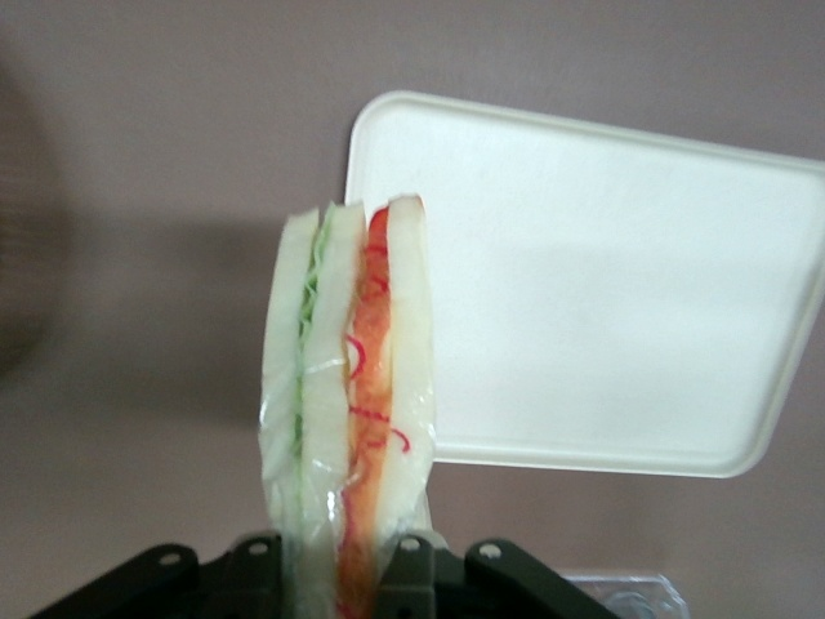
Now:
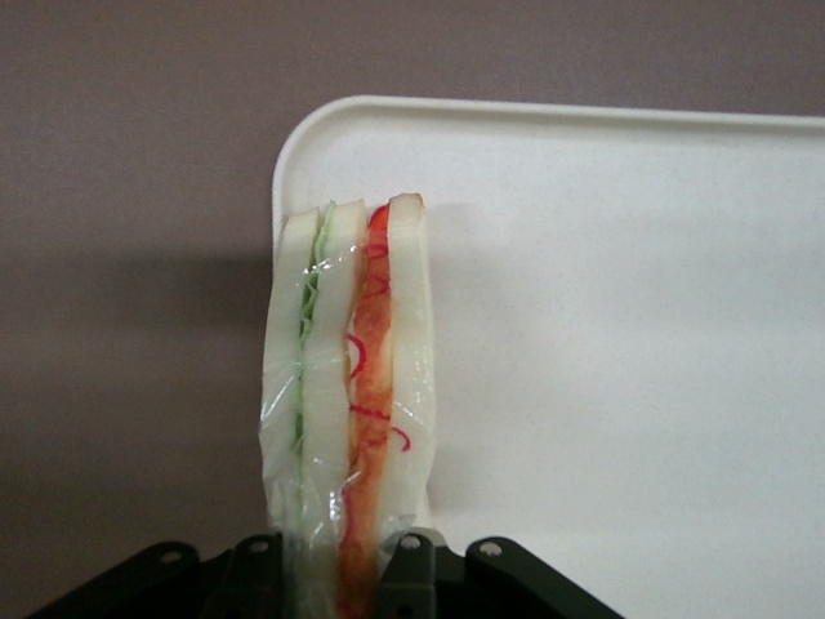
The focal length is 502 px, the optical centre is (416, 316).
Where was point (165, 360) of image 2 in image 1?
[273, 235]
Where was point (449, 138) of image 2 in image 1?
[449, 123]
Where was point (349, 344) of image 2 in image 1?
moved
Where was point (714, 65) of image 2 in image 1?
[593, 100]
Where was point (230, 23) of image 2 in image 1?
[333, 43]
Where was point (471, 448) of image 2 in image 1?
[444, 301]
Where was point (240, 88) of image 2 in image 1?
[335, 80]
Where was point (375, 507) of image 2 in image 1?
moved
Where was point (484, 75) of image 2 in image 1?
[471, 90]
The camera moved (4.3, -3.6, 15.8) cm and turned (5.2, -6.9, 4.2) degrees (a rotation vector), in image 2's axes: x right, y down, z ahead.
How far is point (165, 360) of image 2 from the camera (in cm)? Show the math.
Match in image 1: (273, 235)
Lens distortion: small
Without the rotation = (273, 235) rotated by (-5.2, 6.9, -4.2) degrees = (334, 291)
Shift in x = 334 - 165 = 169 px
Pixels from centre = 334 - 416 = -82 px
Depth = (focal length * move right - pixels from centre * move ahead) / shift = (502 * 4.3 - (-82) * 15.8) / 169 = (2158.6 - (-1295.6)) / 169 = 3454.2 / 169 = 20.4 cm
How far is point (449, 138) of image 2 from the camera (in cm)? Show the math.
Match in image 1: (449, 123)
Lens distortion: small
Without the rotation = (449, 123) rotated by (-5.2, 6.9, -4.2) degrees = (496, 167)
Shift in x = 496 - 449 = 47 px
Pixels from centre = 496 - 416 = 80 px
Depth = (focal length * move right - pixels from centre * move ahead) / shift = (502 * 4.3 - 80 * 15.8) / 47 = (2158.6 - 1264) / 47 = 894.6 / 47 = 19.0 cm
